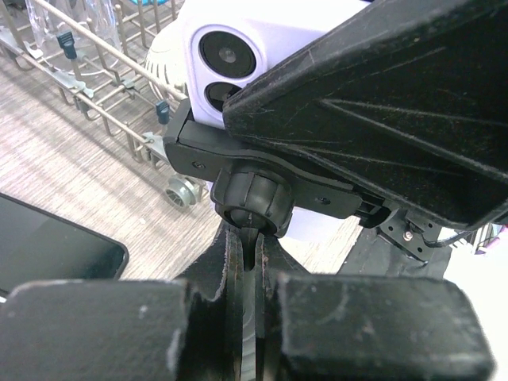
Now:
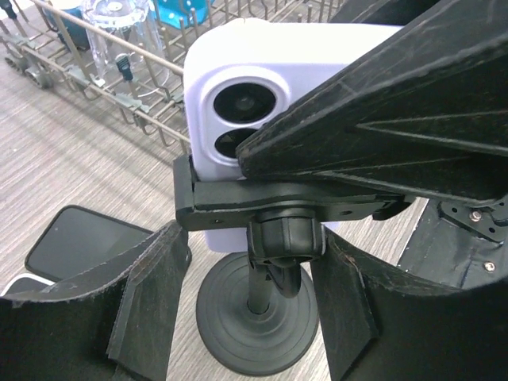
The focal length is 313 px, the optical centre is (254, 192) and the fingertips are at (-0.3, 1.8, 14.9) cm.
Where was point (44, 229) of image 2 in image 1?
out of view
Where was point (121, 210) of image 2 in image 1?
[52, 201]
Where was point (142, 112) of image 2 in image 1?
[85, 96]
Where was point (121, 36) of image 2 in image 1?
[66, 3]
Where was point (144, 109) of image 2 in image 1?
[87, 92]
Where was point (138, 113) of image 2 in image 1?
[80, 96]
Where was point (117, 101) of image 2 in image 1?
[56, 79]
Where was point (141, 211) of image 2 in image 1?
[76, 204]
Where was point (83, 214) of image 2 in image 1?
[4, 202]
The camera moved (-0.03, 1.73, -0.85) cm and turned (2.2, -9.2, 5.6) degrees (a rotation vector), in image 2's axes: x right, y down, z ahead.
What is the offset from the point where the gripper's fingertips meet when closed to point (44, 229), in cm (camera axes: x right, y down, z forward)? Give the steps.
Match in image 1: out of view, so can't triangulate
Estimated depth ≈ 31.0 cm
Right of the camera ≈ -21.1 cm
Down from the camera ≈ 3.8 cm
From the fingertips = (right, down, depth) - fingertips = (-21.1, 3.8, 31.0) - (-0.3, 1.8, 14.9) = (-20.8, 2.0, 16.1) cm
If I closed now, would that point be between the fingertips? no
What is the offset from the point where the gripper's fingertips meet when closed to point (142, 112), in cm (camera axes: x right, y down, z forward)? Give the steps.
Match in image 1: (85, 96)
Lens distortion: small
Without the rotation = (85, 96) rotated by (-2.2, 9.2, -5.6) degrees = (139, 128)
Shift in y = 128 - 112 = 16 px
Pixels from centre = 128 - 192 = -64 px
Depth = (focal length * move down - pixels from centre * move ahead) / shift = (313 * 1.73 - (-64) * (-0.85)) / 16 = (541.49 - 54.4) / 16 = 487.09 / 16 = 30.4 cm
Right of the camera = (x - centre x) * depth / focal length = (142 - 254) * 30.4 / 313 = -10.9 cm
Down from the camera = (y - centre y) * depth / focal length = (112 - 192) * 30.4 / 313 = -7.8 cm
From the fingertips = (right, down, depth) - fingertips = (-10.9, -7.8, 30.4) - (-0.3, 1.8, 14.9) = (-10.6, -9.6, 15.5) cm
If I closed now, would that point be between the fingertips? no
